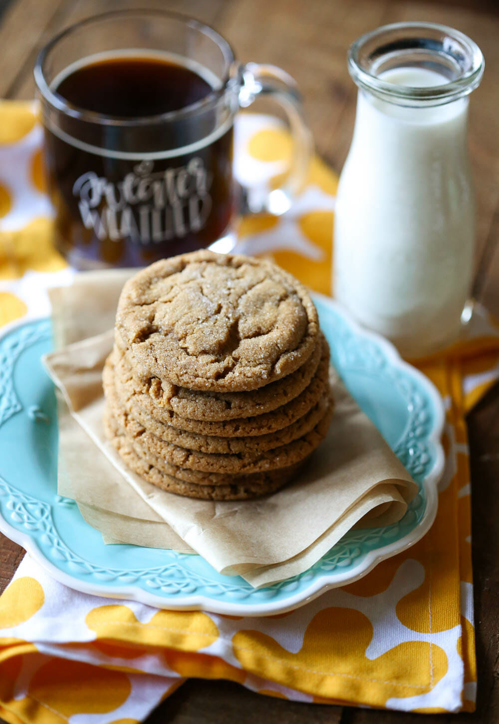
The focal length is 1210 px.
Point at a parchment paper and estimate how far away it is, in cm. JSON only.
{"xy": [212, 525], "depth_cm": 45.8}
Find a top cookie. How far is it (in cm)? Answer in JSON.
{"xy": [217, 321], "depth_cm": 45.7}
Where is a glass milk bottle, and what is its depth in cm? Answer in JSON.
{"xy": [408, 188], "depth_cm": 51.2}
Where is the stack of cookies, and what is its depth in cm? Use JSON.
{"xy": [216, 376], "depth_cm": 44.2}
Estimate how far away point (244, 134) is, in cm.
67.4
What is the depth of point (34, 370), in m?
0.513
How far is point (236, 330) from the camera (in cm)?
45.9
